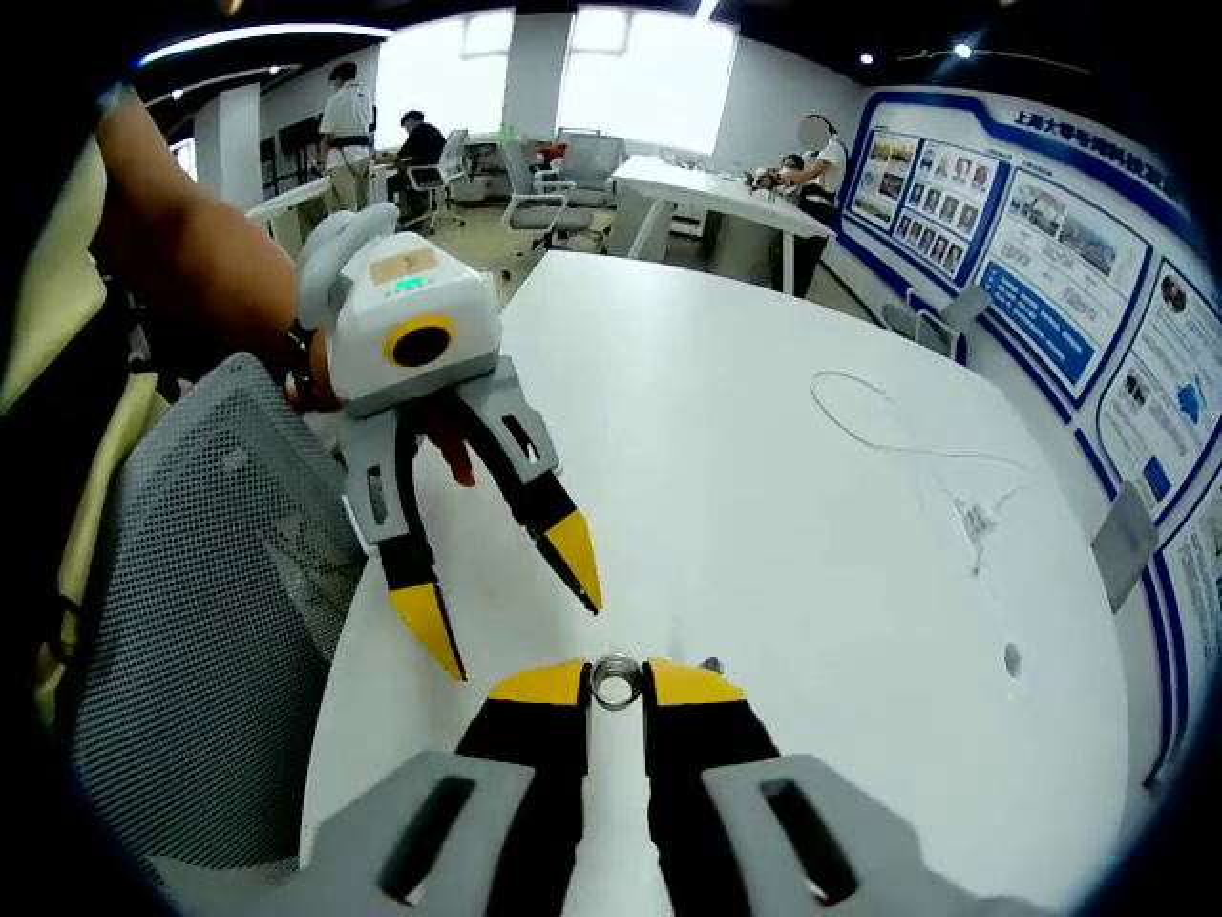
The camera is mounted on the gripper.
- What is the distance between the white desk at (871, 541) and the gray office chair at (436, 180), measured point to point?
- 147.6 inches.
